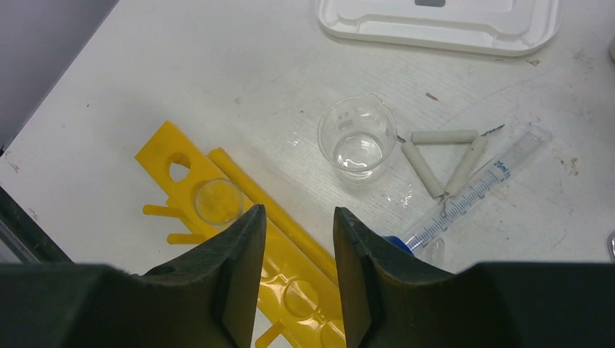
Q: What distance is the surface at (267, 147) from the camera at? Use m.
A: 0.316 m
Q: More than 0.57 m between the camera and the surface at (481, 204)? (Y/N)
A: N
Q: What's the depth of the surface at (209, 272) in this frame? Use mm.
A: 71 mm
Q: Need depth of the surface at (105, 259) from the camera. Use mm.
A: 329 mm
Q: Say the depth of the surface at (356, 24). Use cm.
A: 31.8 cm
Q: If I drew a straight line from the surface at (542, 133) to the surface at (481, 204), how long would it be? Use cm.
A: 8.0 cm
